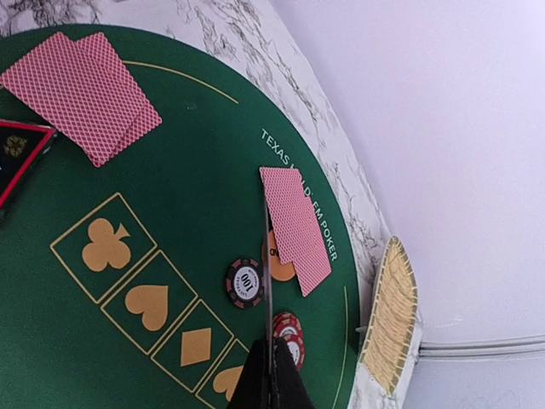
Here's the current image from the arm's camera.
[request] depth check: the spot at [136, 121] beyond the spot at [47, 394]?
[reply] Yes
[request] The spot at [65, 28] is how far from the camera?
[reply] 5.9 inches
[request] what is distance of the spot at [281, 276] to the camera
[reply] 9.9 inches
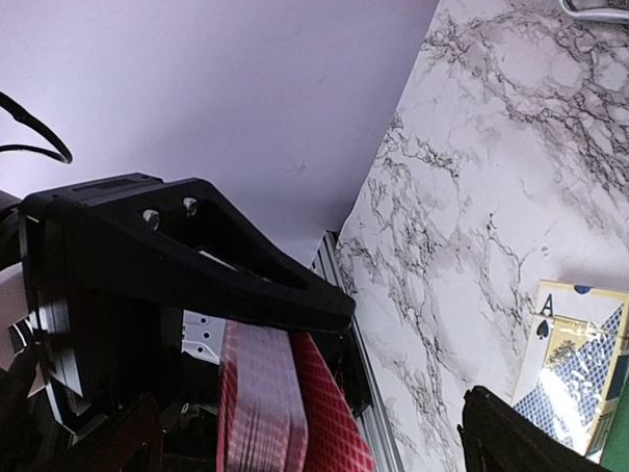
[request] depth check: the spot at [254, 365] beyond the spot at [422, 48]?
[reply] No
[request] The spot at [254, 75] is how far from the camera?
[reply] 17.6 inches
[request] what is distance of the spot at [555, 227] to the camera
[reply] 8.0 inches
